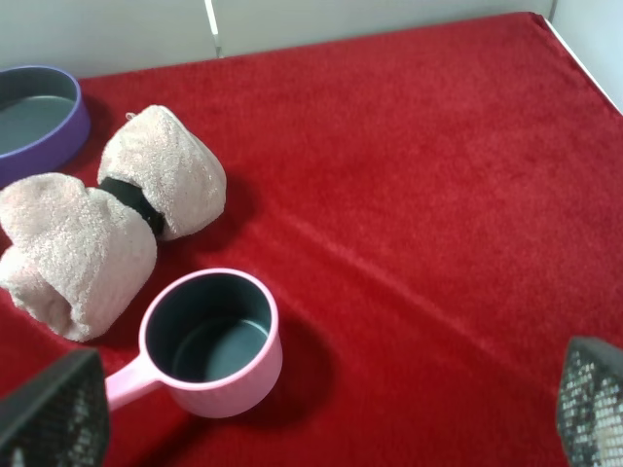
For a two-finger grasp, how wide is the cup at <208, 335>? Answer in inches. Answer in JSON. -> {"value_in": 3.4}
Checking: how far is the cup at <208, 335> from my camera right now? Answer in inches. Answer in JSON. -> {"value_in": 16.5}
